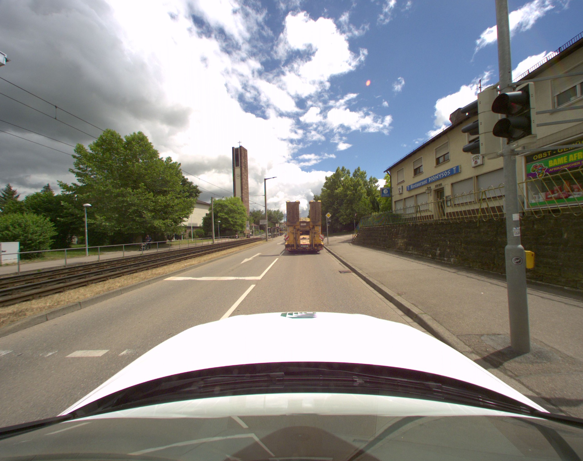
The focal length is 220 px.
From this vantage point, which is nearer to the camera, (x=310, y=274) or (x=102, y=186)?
(x=310, y=274)

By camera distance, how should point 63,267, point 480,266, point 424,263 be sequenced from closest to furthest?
point 480,266, point 424,263, point 63,267

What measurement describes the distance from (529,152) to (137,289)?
818cm

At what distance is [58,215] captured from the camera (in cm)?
2115

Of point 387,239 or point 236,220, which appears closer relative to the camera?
point 387,239

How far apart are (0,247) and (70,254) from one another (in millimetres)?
4206

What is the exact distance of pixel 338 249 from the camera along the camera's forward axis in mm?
15297

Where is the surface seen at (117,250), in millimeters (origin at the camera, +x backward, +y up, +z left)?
(-22324, -2120, 18272)

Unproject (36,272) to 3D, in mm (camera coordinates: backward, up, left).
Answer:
(-9735, -1928, 11559)

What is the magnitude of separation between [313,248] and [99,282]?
10159 millimetres

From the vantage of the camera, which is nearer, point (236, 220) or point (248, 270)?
point (248, 270)

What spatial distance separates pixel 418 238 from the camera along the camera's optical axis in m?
10.0

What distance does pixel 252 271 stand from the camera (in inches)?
328

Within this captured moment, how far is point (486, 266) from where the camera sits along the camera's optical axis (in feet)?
20.7

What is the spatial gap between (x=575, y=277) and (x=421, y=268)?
10.4 ft

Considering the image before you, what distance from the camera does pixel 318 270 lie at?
27.8 ft

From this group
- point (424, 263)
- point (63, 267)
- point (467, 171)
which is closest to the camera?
point (424, 263)

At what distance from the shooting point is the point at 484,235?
21.4ft

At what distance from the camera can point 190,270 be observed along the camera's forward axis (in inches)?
351

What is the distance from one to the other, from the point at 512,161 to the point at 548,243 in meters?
3.95

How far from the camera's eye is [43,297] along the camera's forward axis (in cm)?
606

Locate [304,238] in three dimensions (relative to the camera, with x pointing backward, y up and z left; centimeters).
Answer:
(-1778, -75, -74)

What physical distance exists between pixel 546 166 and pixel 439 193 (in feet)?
25.2
